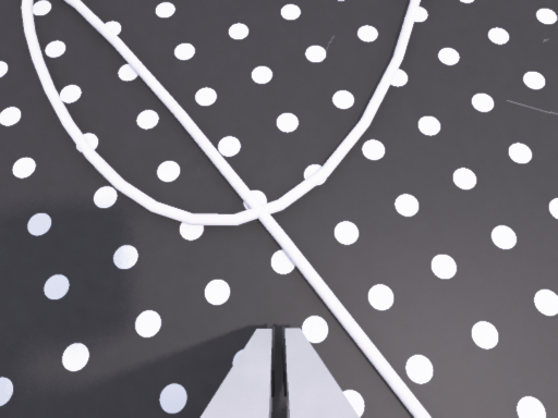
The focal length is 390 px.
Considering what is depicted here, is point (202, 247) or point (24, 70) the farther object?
point (24, 70)

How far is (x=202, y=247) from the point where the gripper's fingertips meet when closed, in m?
0.04

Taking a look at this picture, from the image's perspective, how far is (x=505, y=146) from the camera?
5.58 inches

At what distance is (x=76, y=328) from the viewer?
12.3 cm

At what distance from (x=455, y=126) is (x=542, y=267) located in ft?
0.18

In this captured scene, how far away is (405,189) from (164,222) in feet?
0.28

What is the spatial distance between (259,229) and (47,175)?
0.08 m

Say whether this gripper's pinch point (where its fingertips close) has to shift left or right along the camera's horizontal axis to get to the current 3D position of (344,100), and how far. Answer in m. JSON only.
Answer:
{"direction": "right", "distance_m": 0.025}

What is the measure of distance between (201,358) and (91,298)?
41mm

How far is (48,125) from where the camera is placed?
14.7cm

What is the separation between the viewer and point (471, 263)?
0.13 metres

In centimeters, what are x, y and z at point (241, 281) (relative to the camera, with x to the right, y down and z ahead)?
(-1.2, 2.4, 12.7)

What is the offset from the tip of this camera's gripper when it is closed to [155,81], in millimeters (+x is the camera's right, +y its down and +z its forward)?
(-47, -87, 31)

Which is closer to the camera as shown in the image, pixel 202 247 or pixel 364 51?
pixel 202 247

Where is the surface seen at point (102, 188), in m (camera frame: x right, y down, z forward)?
(-0.062, -0.007, 0.138)

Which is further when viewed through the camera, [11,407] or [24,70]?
[24,70]

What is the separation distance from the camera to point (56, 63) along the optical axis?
156 millimetres

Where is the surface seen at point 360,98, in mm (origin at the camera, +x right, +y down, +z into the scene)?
(31, -42, 149)

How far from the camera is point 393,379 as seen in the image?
0.11 meters

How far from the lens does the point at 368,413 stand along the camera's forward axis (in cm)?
11.5

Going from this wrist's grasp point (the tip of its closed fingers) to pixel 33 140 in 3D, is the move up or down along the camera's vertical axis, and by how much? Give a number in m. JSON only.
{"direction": "up", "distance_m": 0.064}

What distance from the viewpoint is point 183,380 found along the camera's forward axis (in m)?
0.12

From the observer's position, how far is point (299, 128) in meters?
0.14

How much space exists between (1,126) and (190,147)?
0.237ft
